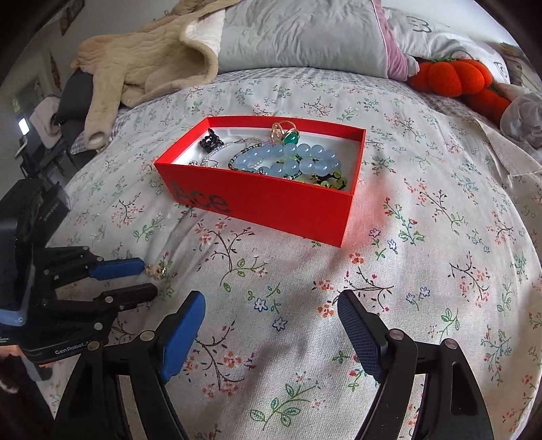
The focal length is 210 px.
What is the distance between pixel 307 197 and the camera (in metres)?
0.127

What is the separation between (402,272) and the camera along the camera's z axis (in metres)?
0.135

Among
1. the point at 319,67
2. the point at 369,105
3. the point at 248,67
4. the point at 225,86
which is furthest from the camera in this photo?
the point at 248,67

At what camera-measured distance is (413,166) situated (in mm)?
195

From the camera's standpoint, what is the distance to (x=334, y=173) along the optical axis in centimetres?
13.9

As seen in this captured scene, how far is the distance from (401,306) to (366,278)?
34mm

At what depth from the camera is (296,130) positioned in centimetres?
16.5

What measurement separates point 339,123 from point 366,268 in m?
0.269

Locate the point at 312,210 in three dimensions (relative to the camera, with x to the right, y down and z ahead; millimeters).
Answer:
(27, -19, 134)

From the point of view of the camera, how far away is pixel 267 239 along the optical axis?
16.6 cm

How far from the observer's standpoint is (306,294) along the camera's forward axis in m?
0.135

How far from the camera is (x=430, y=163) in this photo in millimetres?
197

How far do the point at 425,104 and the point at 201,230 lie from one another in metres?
0.546

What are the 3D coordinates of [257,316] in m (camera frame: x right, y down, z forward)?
(-0.010, 0.052, 0.132)

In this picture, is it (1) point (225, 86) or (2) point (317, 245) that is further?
(1) point (225, 86)

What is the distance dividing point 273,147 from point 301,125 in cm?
4.2

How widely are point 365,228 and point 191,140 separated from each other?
196 mm

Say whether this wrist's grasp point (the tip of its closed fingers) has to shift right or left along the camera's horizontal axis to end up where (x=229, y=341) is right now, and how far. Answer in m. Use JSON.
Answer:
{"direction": "left", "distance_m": 0.029}

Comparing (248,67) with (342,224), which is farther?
(248,67)

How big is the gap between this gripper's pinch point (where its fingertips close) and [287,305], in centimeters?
1.3

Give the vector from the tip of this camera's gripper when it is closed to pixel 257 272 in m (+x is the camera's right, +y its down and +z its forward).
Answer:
(-0.011, -0.012, 0.020)

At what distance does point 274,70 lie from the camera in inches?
19.19

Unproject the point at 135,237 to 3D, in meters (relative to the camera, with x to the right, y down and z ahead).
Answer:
(-0.148, -0.002, 0.193)

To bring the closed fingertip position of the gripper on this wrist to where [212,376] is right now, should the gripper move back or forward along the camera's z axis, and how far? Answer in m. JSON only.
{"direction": "back", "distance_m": 0.021}

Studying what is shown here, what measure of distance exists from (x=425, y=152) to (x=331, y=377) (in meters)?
0.325

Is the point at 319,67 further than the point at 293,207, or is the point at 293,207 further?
the point at 319,67

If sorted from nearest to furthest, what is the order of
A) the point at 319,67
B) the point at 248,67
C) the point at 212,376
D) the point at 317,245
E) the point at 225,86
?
the point at 212,376 → the point at 317,245 → the point at 225,86 → the point at 319,67 → the point at 248,67
